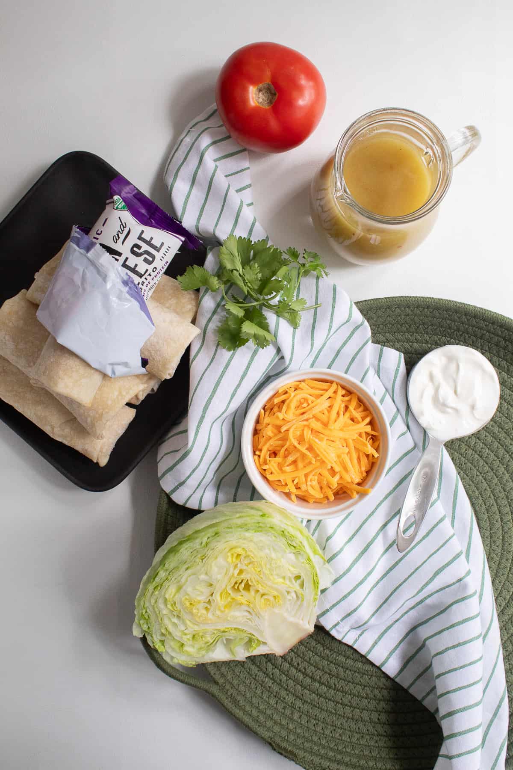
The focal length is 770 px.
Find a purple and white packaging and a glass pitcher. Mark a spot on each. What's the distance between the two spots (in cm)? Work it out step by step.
Purple and white packaging: pixel (97, 309), depth ≈ 52.4 cm
Glass pitcher: pixel (368, 225), depth ≈ 53.3 cm
Gap across the image ≈ 19.6 cm
Depth gap = 53.3 − 52.4 = 0.9 cm
Straight-line distance = √(gap across the image² + depth gap²) = √(19.6² + 0.9²) = 19.6 cm
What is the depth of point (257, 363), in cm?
56.2
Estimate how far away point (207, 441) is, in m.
0.566
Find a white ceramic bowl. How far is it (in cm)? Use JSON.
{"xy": [340, 500], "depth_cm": 54.3}
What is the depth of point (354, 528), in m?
0.577
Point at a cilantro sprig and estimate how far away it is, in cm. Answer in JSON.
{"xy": [256, 287], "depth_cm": 55.1}
